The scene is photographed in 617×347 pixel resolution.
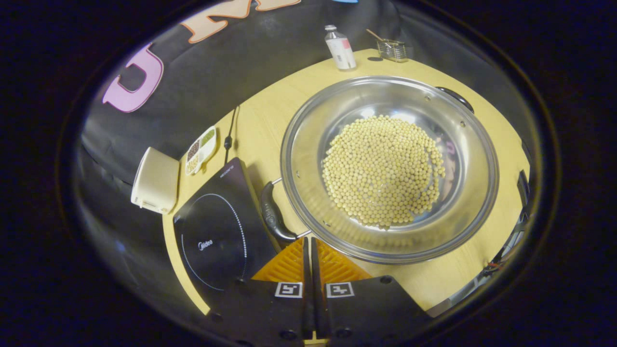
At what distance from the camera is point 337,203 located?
0.206 metres

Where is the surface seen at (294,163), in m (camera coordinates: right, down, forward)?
(-0.018, -0.019, 0.185)

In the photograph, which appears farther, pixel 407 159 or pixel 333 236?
pixel 407 159

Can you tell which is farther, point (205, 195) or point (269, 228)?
point (205, 195)

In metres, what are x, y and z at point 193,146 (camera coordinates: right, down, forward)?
(-0.426, -0.127, 0.437)

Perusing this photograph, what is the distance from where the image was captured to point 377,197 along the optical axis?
0.192 metres

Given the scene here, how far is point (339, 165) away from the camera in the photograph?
0.230 metres

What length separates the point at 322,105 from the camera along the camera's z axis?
0.214 m

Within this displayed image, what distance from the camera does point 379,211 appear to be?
0.183 m

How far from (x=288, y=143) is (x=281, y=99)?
0.954 ft

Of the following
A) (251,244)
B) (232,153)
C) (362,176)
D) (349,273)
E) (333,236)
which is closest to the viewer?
(349,273)

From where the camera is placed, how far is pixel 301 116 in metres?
0.200

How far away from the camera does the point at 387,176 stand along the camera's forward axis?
199 mm

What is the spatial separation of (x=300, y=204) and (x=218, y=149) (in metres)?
0.365

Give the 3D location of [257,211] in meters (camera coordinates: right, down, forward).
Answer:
(-0.068, 0.051, 0.191)

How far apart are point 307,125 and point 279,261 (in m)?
0.192

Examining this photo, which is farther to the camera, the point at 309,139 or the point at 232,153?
the point at 232,153

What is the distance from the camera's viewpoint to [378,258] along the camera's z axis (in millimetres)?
114

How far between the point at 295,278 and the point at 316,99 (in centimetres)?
24.4

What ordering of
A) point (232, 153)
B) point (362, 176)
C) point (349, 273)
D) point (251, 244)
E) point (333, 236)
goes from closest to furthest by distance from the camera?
point (349, 273), point (333, 236), point (251, 244), point (362, 176), point (232, 153)

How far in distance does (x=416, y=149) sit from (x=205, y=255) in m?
0.396

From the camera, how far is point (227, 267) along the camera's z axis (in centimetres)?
16.4

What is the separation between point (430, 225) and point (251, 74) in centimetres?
61.6
